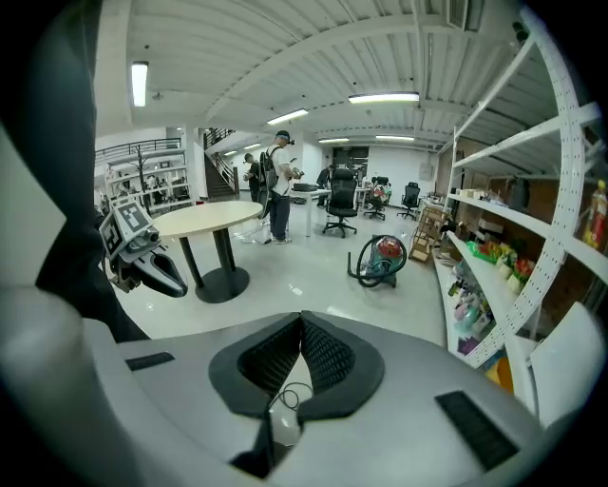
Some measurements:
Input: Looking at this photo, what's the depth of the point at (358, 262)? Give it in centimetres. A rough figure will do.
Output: 161 cm
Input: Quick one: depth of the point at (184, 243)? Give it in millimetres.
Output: 1072 mm
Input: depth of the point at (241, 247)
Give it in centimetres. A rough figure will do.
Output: 214 cm
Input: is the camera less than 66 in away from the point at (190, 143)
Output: no
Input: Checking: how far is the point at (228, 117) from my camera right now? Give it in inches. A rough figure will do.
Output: 122 in
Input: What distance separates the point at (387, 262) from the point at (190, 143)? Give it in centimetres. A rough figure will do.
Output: 504 cm
